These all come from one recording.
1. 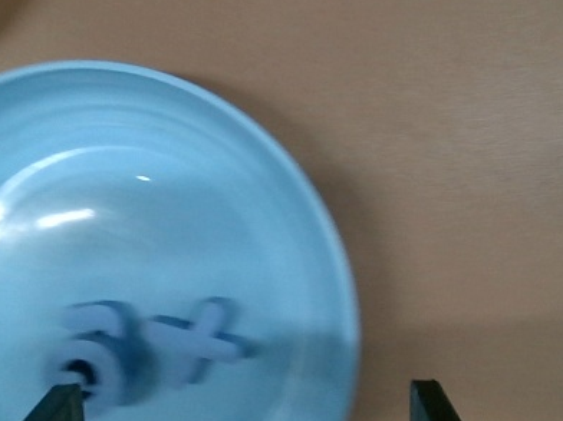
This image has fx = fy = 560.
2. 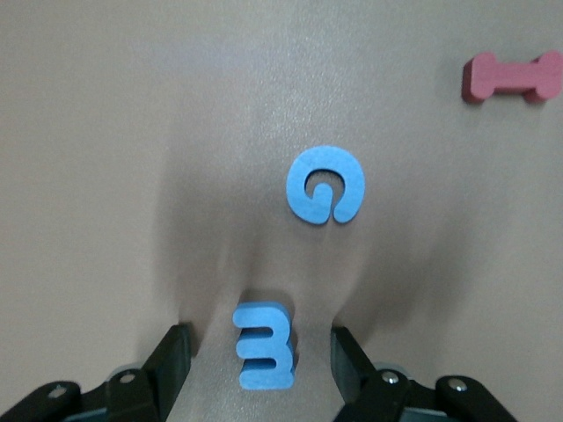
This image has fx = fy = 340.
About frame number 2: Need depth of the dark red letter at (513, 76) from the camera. Somewhere near 12.5 cm.
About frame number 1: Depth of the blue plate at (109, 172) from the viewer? That's 22.0 cm.
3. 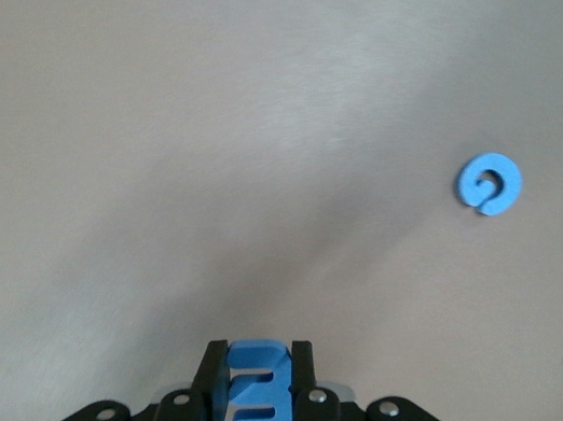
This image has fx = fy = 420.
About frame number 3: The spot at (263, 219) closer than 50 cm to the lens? Yep
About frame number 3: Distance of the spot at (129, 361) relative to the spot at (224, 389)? Roughly 11.6 cm.
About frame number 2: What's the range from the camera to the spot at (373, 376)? Close to 10.8 cm.
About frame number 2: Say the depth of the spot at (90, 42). The depth is 14.5 cm.
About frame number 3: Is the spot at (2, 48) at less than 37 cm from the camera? Yep
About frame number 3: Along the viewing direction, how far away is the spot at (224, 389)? The spot at (224, 389) sits about 14.6 cm away.
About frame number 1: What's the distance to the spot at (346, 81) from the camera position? 21.4 cm, roughly.
